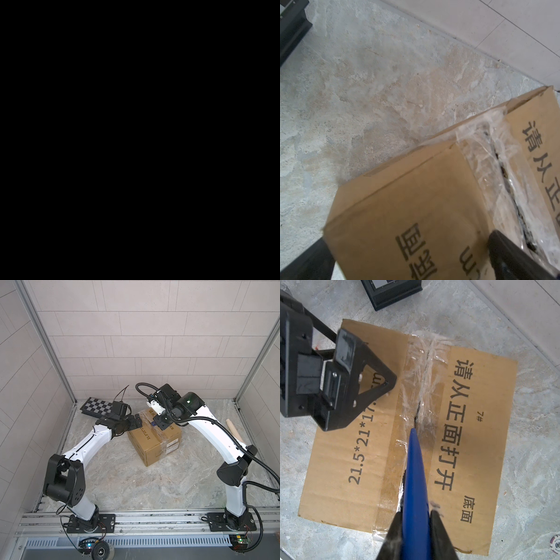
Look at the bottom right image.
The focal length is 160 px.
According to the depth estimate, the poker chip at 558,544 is 372 mm from the camera.
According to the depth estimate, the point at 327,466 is 160 mm from the camera.
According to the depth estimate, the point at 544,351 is 435 mm from the camera.
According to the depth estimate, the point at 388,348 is 181 mm from the camera.
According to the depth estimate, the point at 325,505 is 154 mm from the camera.
